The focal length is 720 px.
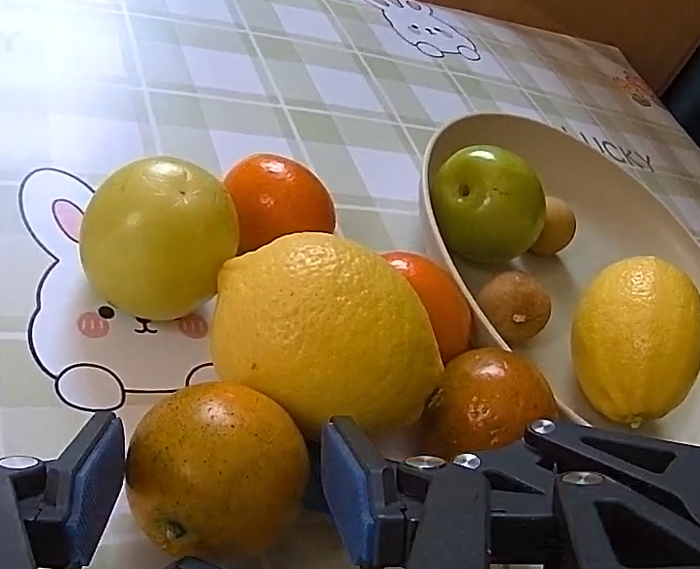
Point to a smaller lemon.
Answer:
(638, 338)

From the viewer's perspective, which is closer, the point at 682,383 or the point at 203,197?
the point at 203,197

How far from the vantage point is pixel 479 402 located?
0.205 m

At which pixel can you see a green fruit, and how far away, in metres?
[488, 202], 0.273 metres

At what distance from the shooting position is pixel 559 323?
300 millimetres

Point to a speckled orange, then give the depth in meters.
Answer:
[217,468], 0.141 meters

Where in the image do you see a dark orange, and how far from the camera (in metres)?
[493,405], 0.204 metres

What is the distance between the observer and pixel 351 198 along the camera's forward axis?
29.7 cm

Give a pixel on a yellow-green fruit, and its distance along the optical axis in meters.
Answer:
[159, 236], 0.187 meters

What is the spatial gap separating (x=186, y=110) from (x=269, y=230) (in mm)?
88

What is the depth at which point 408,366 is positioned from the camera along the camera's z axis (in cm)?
18.5

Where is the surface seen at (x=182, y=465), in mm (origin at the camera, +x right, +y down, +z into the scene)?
(-33, 37, 141)

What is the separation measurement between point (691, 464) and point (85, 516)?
0.490 feet

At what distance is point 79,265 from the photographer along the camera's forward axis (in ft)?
0.700

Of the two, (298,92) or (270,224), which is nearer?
(270,224)

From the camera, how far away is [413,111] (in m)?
0.371

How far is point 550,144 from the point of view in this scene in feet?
1.188

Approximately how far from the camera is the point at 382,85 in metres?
0.375

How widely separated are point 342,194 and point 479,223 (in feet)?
0.193

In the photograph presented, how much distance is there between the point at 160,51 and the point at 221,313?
0.175 metres

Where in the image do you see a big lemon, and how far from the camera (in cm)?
(323,343), 17.6 cm

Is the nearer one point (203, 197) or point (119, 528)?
point (119, 528)

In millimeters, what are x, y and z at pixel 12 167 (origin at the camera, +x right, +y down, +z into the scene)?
(-113, -40, 224)
